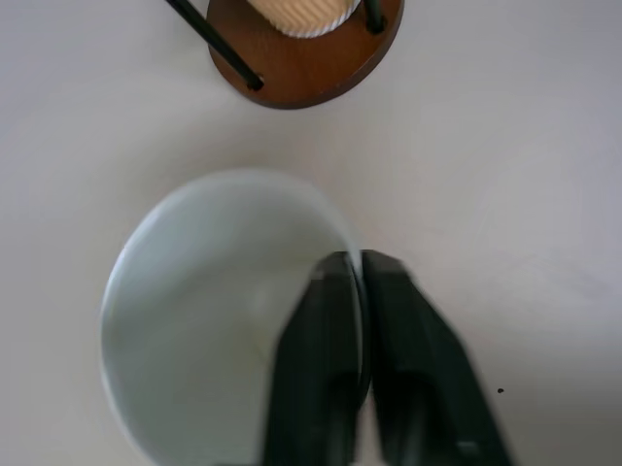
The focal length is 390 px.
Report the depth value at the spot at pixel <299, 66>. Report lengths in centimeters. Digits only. 19.3
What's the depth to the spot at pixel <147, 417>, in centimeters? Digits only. 9.7
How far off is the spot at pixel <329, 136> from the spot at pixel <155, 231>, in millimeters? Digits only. 107
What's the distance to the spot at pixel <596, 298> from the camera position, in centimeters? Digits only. 14.9
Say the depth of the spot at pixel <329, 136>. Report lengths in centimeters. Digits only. 18.9
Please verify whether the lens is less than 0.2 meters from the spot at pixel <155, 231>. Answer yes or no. Yes
